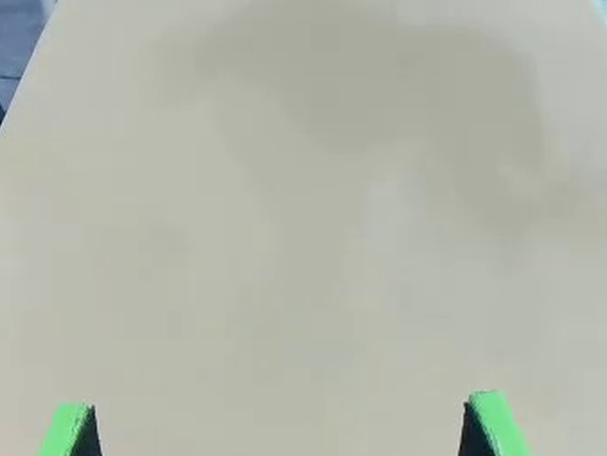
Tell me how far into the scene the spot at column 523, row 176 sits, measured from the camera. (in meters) 0.500
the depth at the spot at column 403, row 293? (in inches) 16.6
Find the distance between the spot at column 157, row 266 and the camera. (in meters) 0.417
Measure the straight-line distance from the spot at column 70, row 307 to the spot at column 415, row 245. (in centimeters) 23.5
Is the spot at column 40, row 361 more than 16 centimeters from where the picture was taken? yes
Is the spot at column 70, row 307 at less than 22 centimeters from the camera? no
